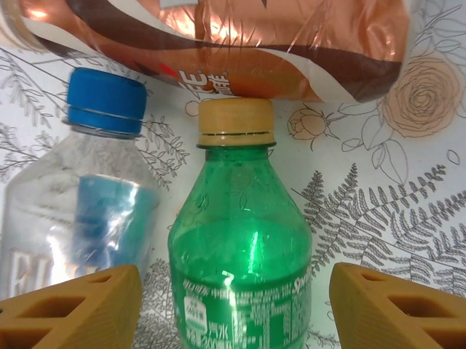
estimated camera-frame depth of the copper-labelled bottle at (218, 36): 3.5 inches.
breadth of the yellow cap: 0.7 inches.
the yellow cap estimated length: 1.1 inches.
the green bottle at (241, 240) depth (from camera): 4.0 inches.
